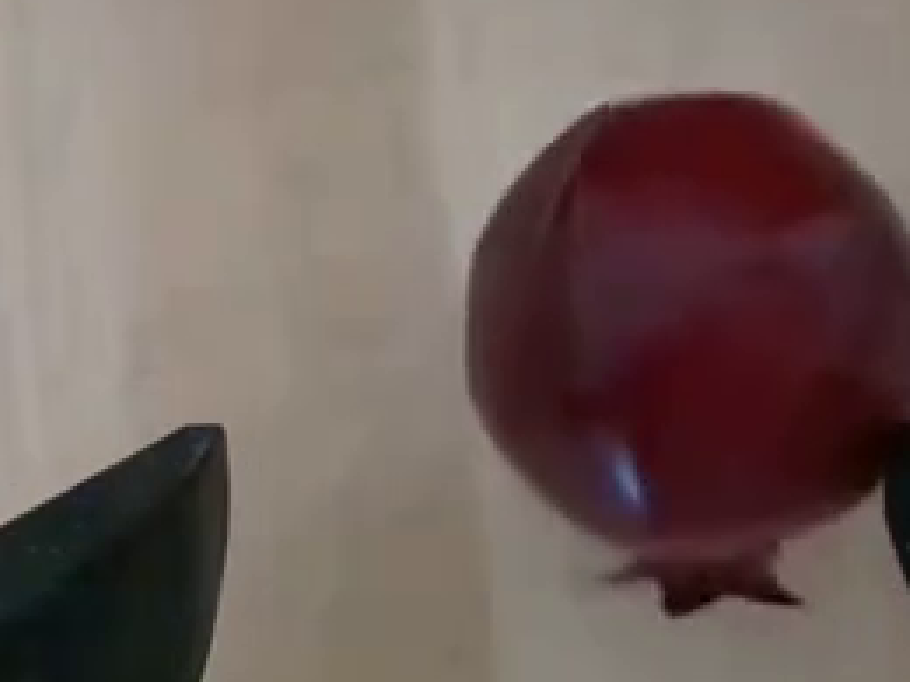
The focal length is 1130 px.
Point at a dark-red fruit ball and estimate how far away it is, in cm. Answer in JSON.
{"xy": [694, 327], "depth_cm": 10.6}
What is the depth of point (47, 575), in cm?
7.2
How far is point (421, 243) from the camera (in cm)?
15.4
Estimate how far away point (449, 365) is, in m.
0.150
